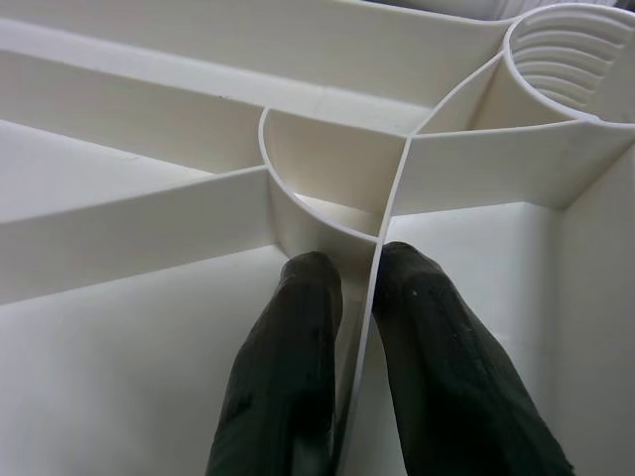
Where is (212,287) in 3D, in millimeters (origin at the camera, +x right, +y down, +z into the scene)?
(-31, 14, 116)

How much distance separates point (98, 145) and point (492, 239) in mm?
138

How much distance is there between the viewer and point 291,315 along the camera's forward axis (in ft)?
0.220

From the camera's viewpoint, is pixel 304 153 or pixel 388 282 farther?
pixel 304 153

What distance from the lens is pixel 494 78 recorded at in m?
0.118

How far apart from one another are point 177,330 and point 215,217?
33 millimetres

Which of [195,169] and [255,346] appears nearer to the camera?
[255,346]

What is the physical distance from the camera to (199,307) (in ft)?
0.370

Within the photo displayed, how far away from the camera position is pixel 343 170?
0.112 m

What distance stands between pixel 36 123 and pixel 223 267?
9.4cm

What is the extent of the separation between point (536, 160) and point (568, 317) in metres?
0.042

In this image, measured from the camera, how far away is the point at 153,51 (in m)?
0.168

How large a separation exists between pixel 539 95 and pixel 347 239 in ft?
0.226

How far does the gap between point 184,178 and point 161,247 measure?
2.8 cm

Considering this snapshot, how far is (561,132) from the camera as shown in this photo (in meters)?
0.100

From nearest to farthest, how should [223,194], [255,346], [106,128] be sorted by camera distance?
[255,346] < [223,194] < [106,128]

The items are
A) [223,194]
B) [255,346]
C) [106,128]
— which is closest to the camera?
[255,346]

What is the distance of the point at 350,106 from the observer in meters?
0.151

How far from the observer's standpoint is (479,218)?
121 mm

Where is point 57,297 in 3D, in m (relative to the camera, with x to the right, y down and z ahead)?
(-0.075, 0.017, 0.115)

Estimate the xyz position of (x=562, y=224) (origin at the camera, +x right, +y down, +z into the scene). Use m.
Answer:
(0.073, -0.004, 0.121)

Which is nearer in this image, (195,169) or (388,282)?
(388,282)

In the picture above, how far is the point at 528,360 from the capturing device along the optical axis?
0.098 m
